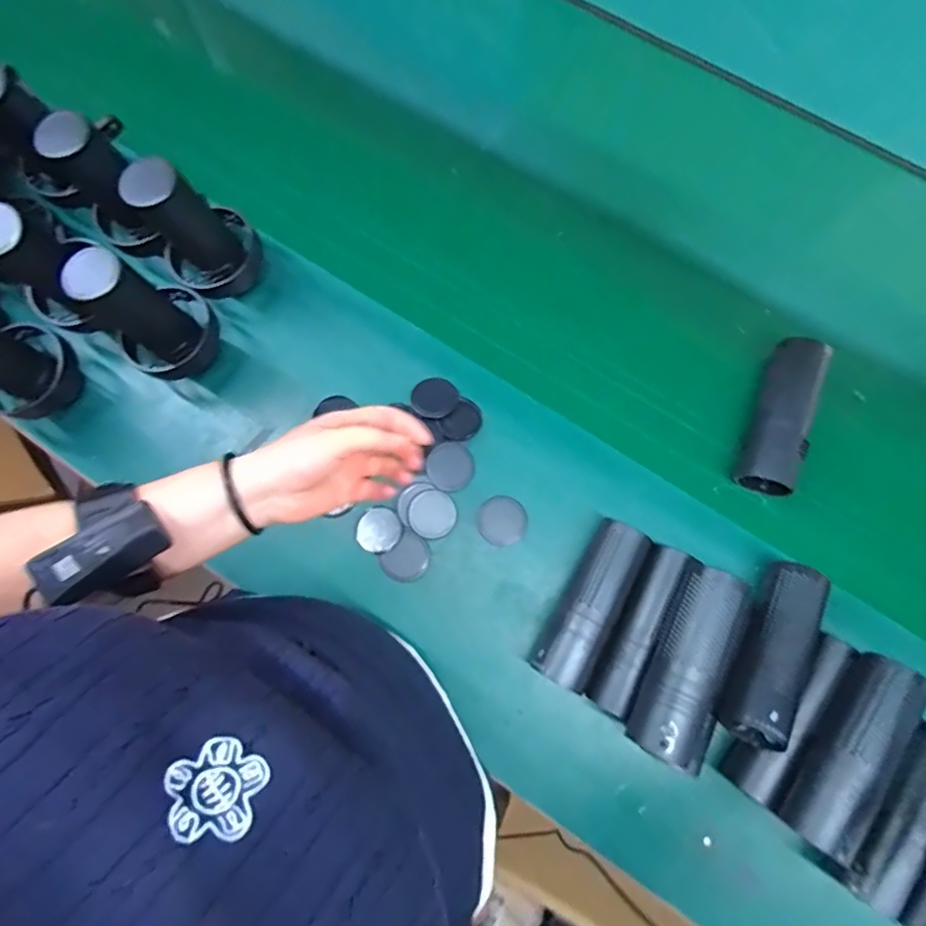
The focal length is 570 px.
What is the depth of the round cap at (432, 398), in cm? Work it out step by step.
Edges: (410, 398), (460, 398)
True size ≈ 5.5 cm
Size in pixels = 460 − 410 = 50 px
Depth = focal length × true size ÷ size in pixels = 570 × 5.5 ÷ 50 = 62.7 cm
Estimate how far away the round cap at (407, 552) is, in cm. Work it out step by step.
Edges: (425, 541), (389, 577)
True size ≈ 5.3 cm
Size in pixels = √((425 − 389)² + (577 − 541)²) = 51 px
Depth = focal length × true size ÷ size in pixels = 570 × 5.3 ÷ 51 = 59.2 cm
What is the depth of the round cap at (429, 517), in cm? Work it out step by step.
Edges: (432, 488), (432, 540)
True size ≈ 5.4 cm
Size in pixels = 540 − 488 = 52 px
Depth = focal length × true size ÷ size in pixels = 570 × 5.4 ÷ 52 = 59.2 cm
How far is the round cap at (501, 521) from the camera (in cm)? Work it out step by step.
Edges: (501, 496), (501, 547)
True size ≈ 5.3 cm
Size in pixels = 547 − 496 = 51 px
Depth = focal length × true size ÷ size in pixels = 570 × 5.3 ÷ 51 = 59.2 cm
